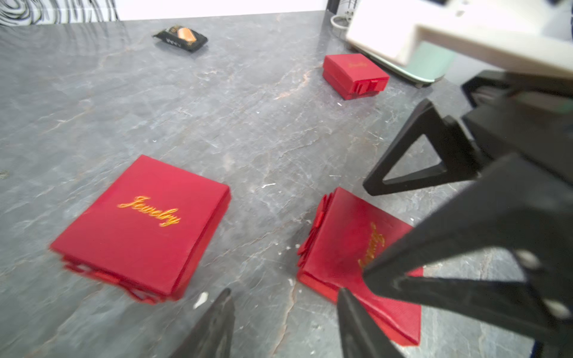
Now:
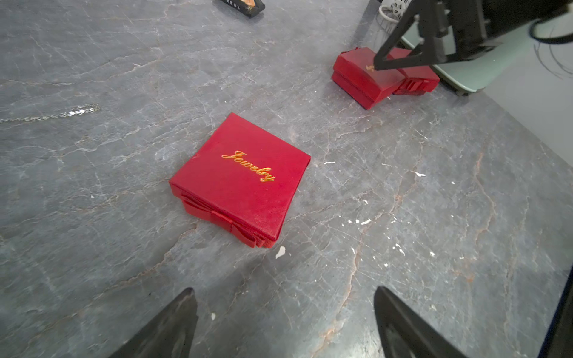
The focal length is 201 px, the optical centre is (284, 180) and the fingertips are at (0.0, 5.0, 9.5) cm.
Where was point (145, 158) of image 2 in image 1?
[53, 219]
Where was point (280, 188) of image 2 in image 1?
[184, 230]
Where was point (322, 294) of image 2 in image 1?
[248, 343]
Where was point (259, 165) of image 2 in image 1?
[163, 208]
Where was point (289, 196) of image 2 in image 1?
[195, 238]
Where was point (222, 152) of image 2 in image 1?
[119, 201]
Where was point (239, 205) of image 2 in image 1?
[130, 260]
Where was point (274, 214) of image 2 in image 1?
[171, 264]
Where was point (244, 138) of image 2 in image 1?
[150, 181]
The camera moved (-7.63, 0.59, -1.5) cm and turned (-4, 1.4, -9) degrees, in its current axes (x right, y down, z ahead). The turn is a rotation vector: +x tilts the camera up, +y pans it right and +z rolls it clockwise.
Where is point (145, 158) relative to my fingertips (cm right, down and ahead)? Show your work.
Match in image 1: (53, 219)
Lens distortion: small
Corrected for the turn = (53, 219) rotated by (4, -1.4, 9) degrees = (40, 168)
Parallax in x = 40 − 145 = -105 px
Pixels from centre = 40 − 284 = -244 px
Depth = (focal length × move right − pixels from centre × move ahead) ÷ parallax = (201 × (-7.63) − (-244) × (-1.5)) ÷ (-105) = (-1533.63 − 366) ÷ (-105) = -1899.63 ÷ (-105) = 18.1 cm
Right of the camera = (x − centre x) × depth ÷ focal length = (145 − 284) × 18.1 ÷ 201 = -12.5 cm
Down from the camera = (y − centre y) × depth ÷ focal length = (158 − 180) × 18.1 ÷ 201 = -2.0 cm
From the fingertips = (right, down, depth) − fingertips = (-12.5, -2.0, 18.1) − (0.0, 5.0, 9.5) = (-12.5, -7.0, 8.6) cm
Between the fingers? no
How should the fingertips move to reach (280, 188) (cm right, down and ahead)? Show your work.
Match in image 1: (184, 230)
Lens distortion: small
Corrected for the turn = (184, 230) rotated by (4, -1.4, 9) degrees = (174, 199)
Parallax in x = 174 − 280 = -106 px
Pixels from centre = 174 − 284 = -110 px
Depth = (focal length × move right − pixels from centre × move ahead) ÷ parallax = (201 × (-7.63) − (-110) × (-1.5)) ÷ (-106) = (-1533.63 − 165) ÷ (-106) = -1698.63 ÷ (-106) = 16.0 cm
Right of the camera = (x − centre x) × depth ÷ focal length = (280 − 284) × 16.0 ÷ 201 = -0.3 cm
Down from the camera = (y − centre y) × depth ÷ focal length = (188 − 180) × 16.0 ÷ 201 = 0.6 cm
From the fingertips = (right, down, depth) − fingertips = (-0.3, 0.6, 16.0) − (0.0, 5.0, 9.5) = (-0.3, -4.4, 6.5) cm
Between the fingers? no
